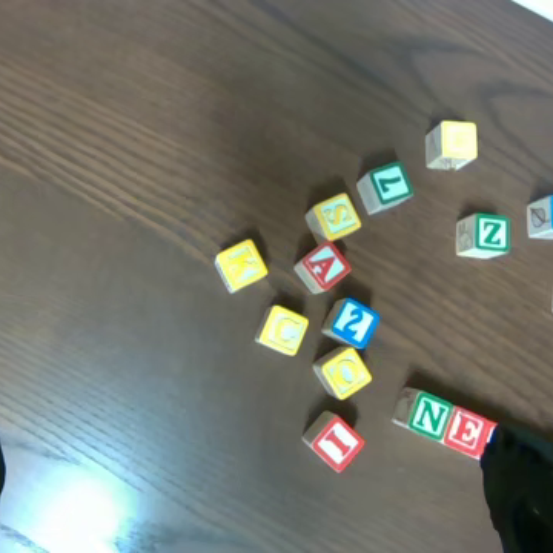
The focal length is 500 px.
Query: 1.6 centimeters wide hole, the blue-lettered cube at pixel x=349, y=323 pass or not
Yes or no?
Result: no
Query: To pick up the yellow cube at pixel x=284, y=323, how wide is it across, in cm?
Result: 3.2 centimeters
